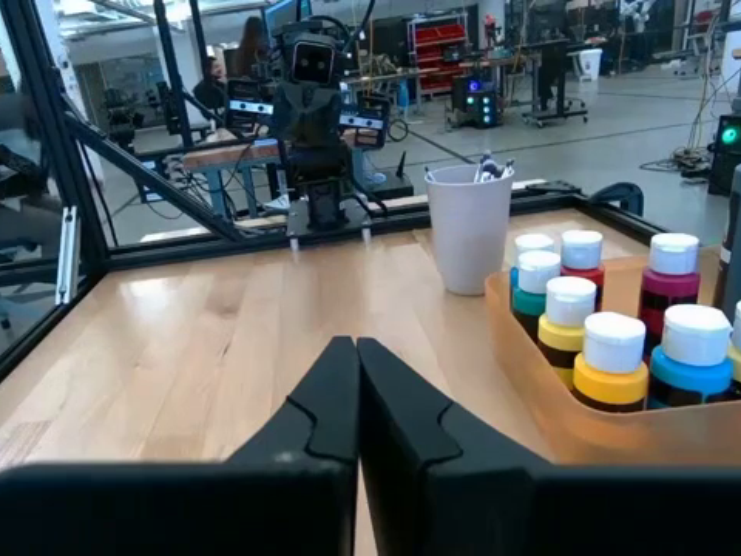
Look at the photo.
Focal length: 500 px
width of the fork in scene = not in frame
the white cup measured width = 3 inches
